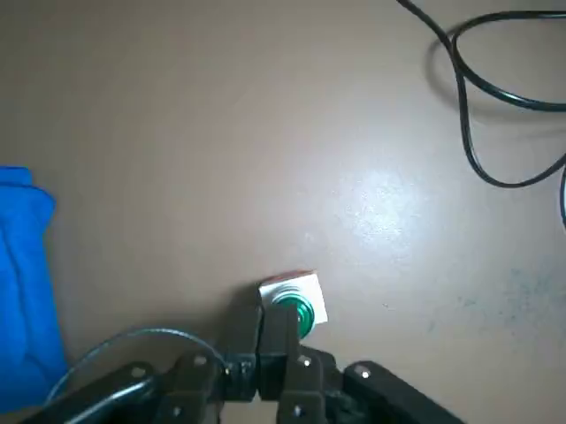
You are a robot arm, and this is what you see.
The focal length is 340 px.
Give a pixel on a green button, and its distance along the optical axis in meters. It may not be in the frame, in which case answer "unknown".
(305,320), 0.18 metres
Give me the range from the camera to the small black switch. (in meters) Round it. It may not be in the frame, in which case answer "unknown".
unknown
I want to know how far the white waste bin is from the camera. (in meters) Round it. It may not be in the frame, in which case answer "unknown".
unknown
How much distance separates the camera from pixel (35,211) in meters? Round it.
0.25
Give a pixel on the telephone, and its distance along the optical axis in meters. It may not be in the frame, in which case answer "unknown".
unknown
